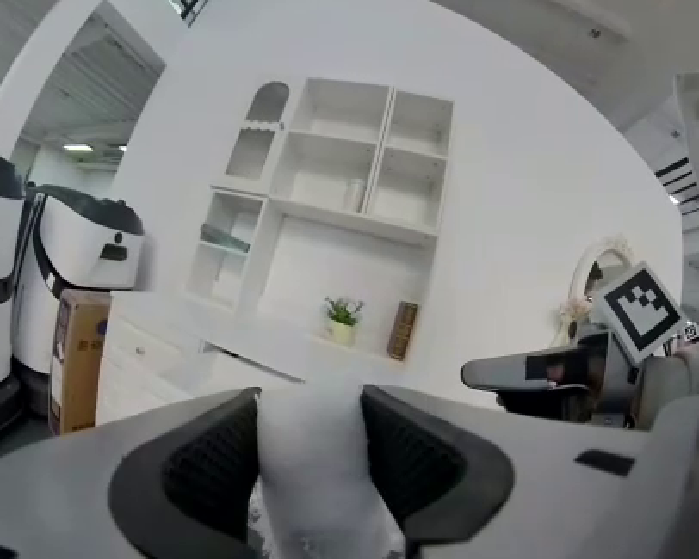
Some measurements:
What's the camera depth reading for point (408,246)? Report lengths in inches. Around 46.8 inches
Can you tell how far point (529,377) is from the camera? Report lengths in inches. Around 7.5 inches
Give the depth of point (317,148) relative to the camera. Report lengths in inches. Around 43.9 inches
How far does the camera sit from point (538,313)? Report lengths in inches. Around 45.1 inches
